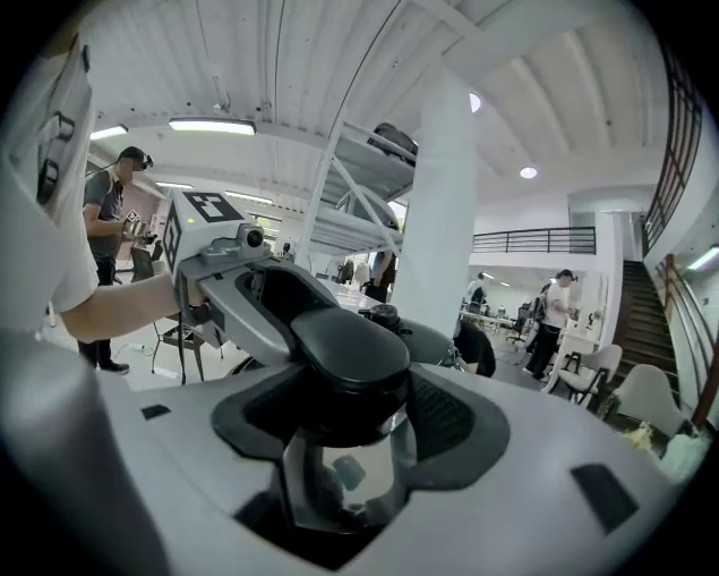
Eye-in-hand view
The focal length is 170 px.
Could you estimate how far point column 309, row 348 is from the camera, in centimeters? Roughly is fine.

10 centimeters

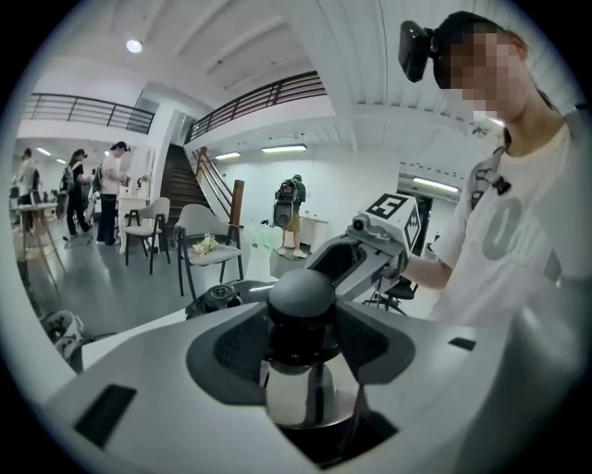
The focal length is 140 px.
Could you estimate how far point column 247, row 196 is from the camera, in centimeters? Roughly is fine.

392 centimeters

